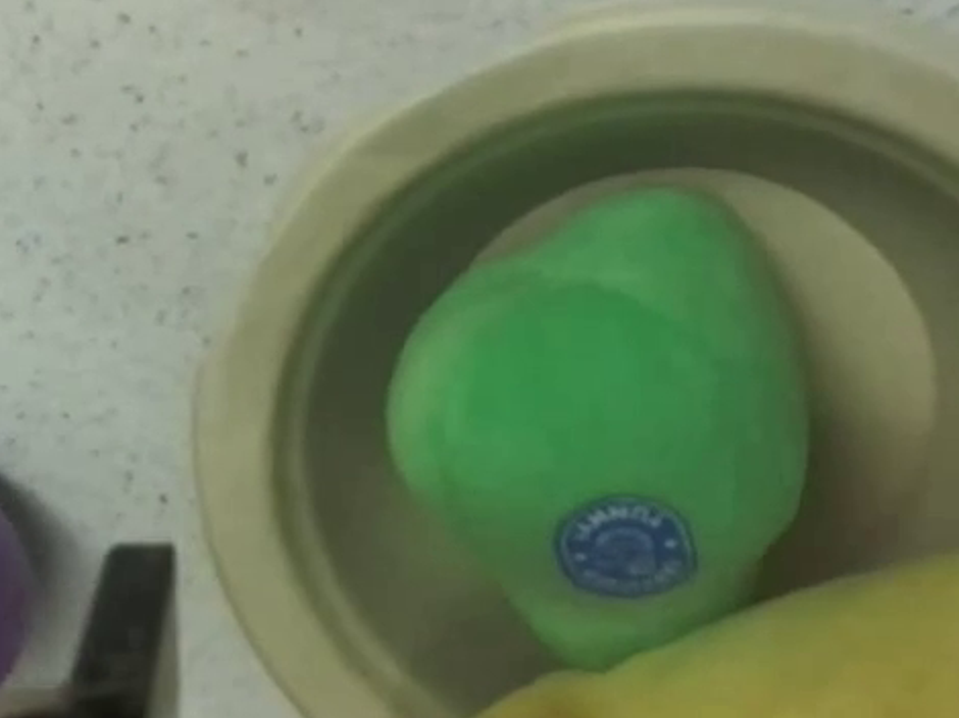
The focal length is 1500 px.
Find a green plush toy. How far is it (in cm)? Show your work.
Pixel: (594, 384)
Endpoints: (446, 523), (792, 336)
Apparent span = √((792 − 446)² + (523 − 336)²) = 393 px
Real span ≈ 5.6 cm
Distance = focal length × real span / apparent span = 1500 × 5.6 / 393 = 21.4 cm
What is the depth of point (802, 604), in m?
0.193
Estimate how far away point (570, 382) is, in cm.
20.3
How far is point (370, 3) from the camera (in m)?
0.248
